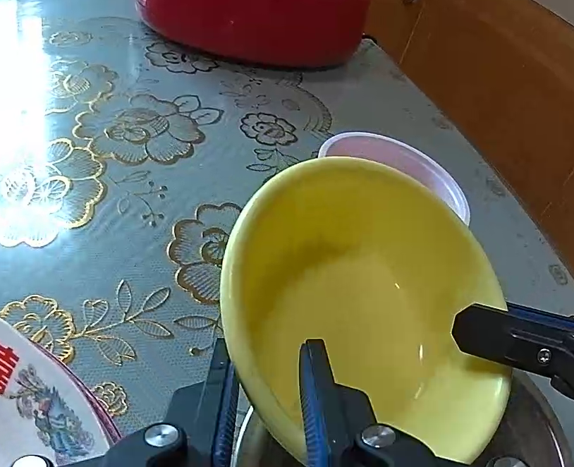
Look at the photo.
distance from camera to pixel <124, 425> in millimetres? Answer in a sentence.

Along the camera's viewing axis, pixel <124, 425> is 190 millimetres out.

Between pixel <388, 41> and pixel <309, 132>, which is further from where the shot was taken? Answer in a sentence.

Given pixel <309, 132> and pixel <388, 41>, the farther one from the lens is pixel <388, 41>.

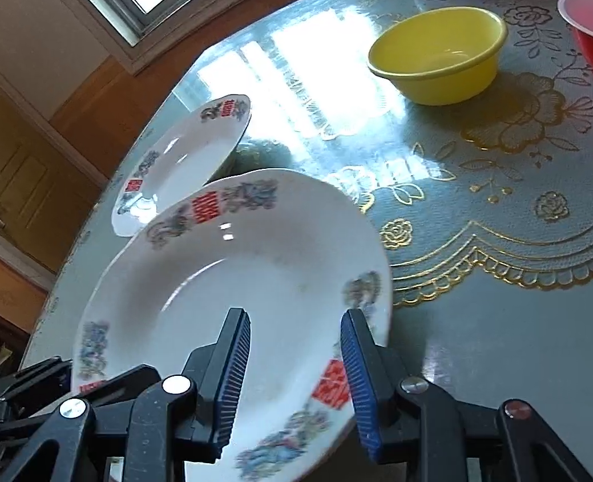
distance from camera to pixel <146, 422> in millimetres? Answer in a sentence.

Along the camera's viewing axis, pixel <146, 422> is 65 millimetres out.

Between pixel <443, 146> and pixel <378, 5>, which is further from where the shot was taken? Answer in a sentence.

Given pixel <378, 5> and pixel <443, 146>, the farther one from the lens is pixel <378, 5>.

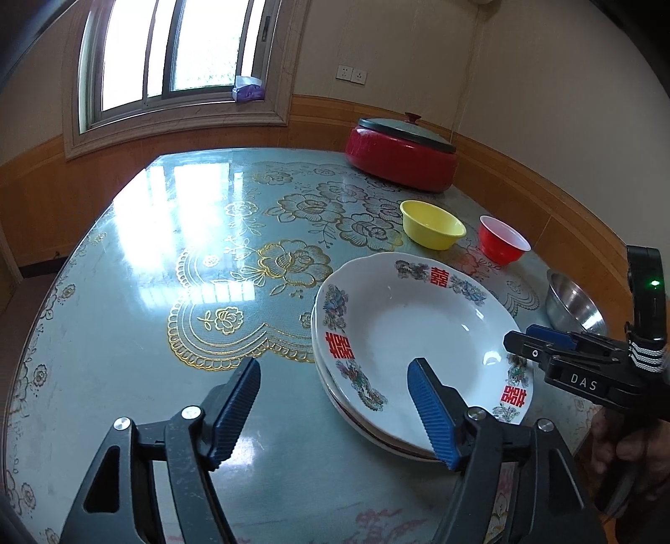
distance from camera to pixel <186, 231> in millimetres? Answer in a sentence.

Along the camera's viewing axis, pixel <186, 231> is 316 millimetres out.

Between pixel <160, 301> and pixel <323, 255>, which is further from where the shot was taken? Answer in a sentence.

Given pixel <323, 255> and pixel <160, 301>, the farther one from the lens is pixel <323, 255>.

